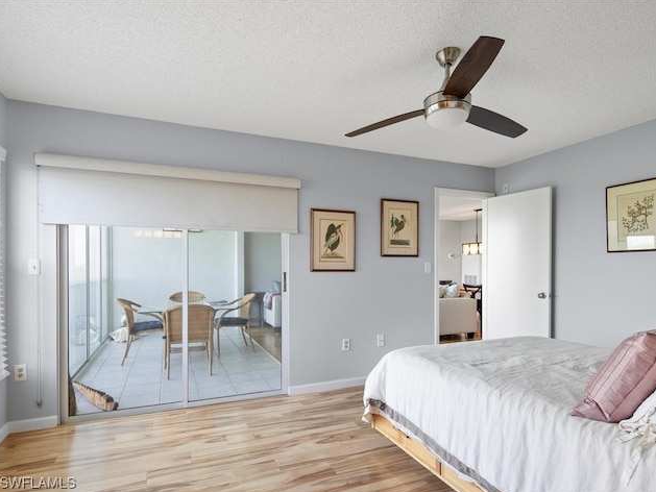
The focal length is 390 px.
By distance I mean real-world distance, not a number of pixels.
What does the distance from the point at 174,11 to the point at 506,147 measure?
3.24m

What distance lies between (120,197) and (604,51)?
11.0 feet

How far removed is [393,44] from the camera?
6.73 ft

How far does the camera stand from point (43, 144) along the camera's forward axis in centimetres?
289

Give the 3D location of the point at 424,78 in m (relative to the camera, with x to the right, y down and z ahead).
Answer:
(0.61, -1.06, 2.44)

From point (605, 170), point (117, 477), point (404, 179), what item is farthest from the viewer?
point (404, 179)

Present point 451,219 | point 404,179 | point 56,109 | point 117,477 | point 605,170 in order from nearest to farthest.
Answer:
point 117,477, point 56,109, point 605,170, point 404,179, point 451,219

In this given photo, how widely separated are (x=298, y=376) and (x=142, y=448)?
4.74 ft

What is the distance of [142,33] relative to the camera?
6.49ft

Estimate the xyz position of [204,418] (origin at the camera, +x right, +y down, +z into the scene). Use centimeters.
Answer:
(-97, 136, 305)

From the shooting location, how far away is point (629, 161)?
3.27 metres

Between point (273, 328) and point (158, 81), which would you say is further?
point (273, 328)

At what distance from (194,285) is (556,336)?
353 centimetres

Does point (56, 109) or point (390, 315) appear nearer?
point (56, 109)

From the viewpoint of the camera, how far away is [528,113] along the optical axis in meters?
2.97

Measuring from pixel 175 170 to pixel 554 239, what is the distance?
3.67m

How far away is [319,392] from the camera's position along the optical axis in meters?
3.68

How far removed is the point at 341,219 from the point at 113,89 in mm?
2159

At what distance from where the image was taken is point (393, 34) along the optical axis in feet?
6.45

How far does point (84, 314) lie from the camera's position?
3095 mm

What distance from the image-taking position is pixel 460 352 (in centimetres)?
245

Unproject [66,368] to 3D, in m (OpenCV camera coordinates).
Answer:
(-2.00, 0.94, 2.95)

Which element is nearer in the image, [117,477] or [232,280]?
[117,477]
